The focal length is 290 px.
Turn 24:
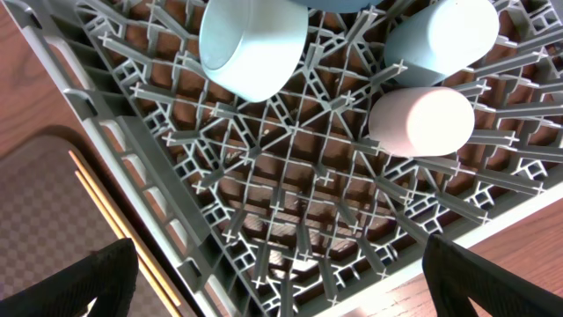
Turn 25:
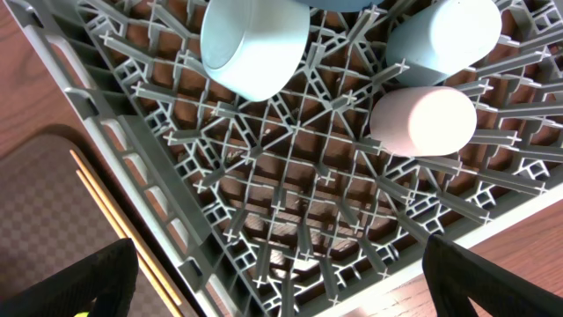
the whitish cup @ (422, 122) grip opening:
6cm
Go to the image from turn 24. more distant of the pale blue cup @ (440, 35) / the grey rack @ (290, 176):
the grey rack
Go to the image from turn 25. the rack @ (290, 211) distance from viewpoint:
36cm
